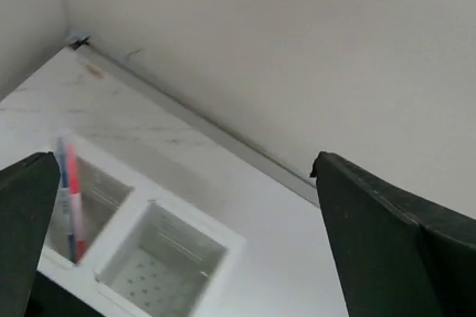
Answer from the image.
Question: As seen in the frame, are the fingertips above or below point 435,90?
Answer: Below.

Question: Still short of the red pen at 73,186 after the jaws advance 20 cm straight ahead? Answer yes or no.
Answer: No.

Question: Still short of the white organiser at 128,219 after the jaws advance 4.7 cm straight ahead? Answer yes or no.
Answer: Yes.

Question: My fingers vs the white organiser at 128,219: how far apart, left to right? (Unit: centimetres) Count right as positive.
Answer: -5.4

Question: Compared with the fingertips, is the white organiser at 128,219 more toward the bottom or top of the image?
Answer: Bottom.

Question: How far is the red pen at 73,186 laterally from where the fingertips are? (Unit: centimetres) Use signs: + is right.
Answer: -10.6

